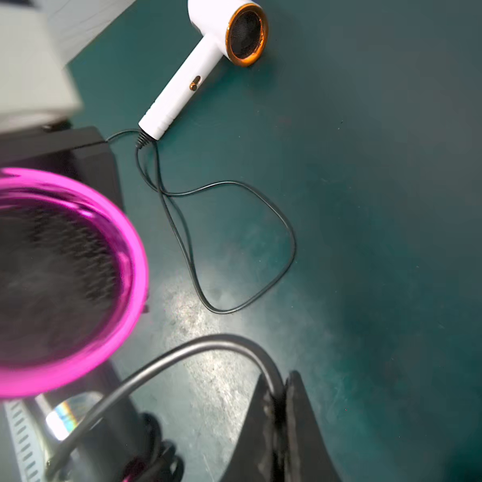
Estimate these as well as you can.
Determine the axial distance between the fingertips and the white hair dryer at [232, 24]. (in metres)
0.389 m

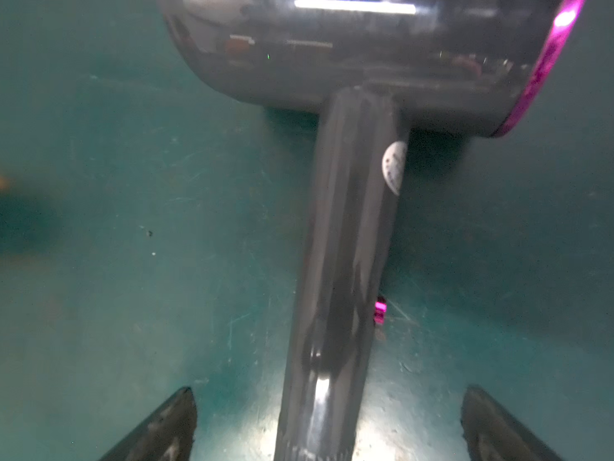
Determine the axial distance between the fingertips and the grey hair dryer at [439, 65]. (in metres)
0.026 m

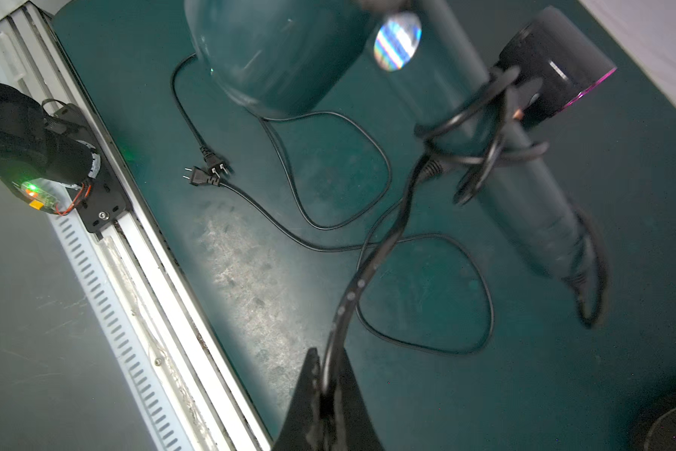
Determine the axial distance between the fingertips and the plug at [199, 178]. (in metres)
0.311 m

